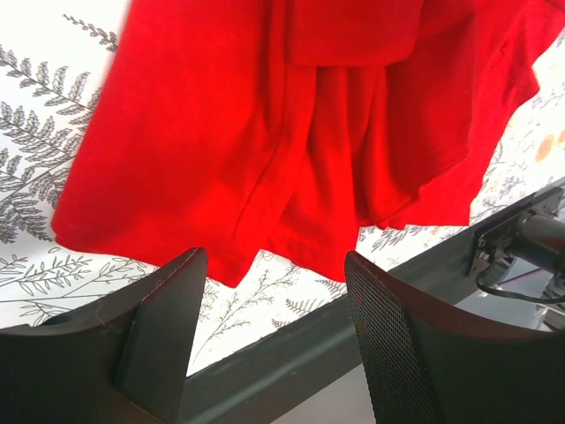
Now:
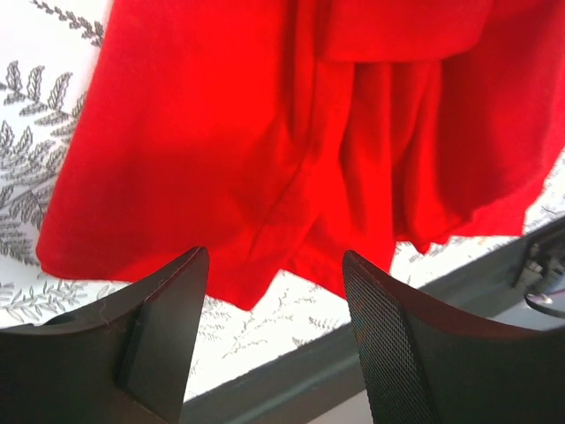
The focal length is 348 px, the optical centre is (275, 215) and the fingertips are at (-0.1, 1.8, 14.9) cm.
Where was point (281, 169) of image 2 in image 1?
[260, 157]
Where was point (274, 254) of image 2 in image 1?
[255, 233]
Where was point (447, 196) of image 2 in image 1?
[398, 179]
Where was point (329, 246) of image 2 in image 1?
[303, 225]
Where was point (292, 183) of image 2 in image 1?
[269, 168]
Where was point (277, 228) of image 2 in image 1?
[257, 209]
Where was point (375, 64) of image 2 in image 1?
[333, 68]
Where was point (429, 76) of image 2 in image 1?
[376, 79]
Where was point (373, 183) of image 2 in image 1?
[336, 168]
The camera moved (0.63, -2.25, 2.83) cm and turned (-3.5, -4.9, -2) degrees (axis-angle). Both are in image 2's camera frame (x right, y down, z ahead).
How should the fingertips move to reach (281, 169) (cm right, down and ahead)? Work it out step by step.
Match in image 1: (260, 157)
Lens distortion: small
Without the rotation = (260, 157) rotated by (3.5, 4.9, 2) degrees = (292, 135)
Disparity in y = 135 − 169 = -34 px
Pixels from centre = 135 − 215 = -80 px
Depth = (focal length × move down − pixels from centre × move ahead) ÷ disparity = (348 × (-2.25) − (-80) × 2.83) ÷ (-34) = (-783 − (-226.4)) ÷ (-34) = -556.6 ÷ (-34) = 16.4 cm
Right of the camera = (x − centre x) × depth ÷ focal length = (281 − 275) × 16.4 ÷ 348 = 0.3 cm
Down from the camera = (y − centre y) × depth ÷ focal length = (169 − 215) × 16.4 ÷ 348 = -2.2 cm
From the fingertips = (right, down, depth) − fingertips = (0.3, -2.2, 16.4) − (-0.1, 1.8, 14.9) = (0.4, -4.0, 1.5) cm
Between the fingers? no
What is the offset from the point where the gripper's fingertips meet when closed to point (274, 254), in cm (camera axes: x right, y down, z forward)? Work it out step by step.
Match in image 1: (255, 233)
Lens distortion: small
Without the rotation = (255, 233) rotated by (3.5, 4.9, 2) degrees = (285, 212)
Disparity in y = 212 − 254 = -42 px
Pixels from centre = 212 − 215 = -3 px
Depth = (focal length × move down − pixels from centre × move ahead) ÷ disparity = (348 × (-2.25) − (-3) × 2.83) ÷ (-42) = (-783 − (-8.49)) ÷ (-42) = -774.51 ÷ (-42) = 18.4 cm
Right of the camera = (x − centre x) × depth ÷ focal length = (274 − 275) × 18.4 ÷ 348 = -0.1 cm
Down from the camera = (y − centre y) × depth ÷ focal length = (254 − 215) × 18.4 ÷ 348 = 2.1 cm
From the fingertips = (right, down, depth) − fingertips = (-0.1, 2.1, 18.4) − (-0.1, 1.8, 14.9) = (0.0, 0.3, 3.5) cm
Between the fingers? no
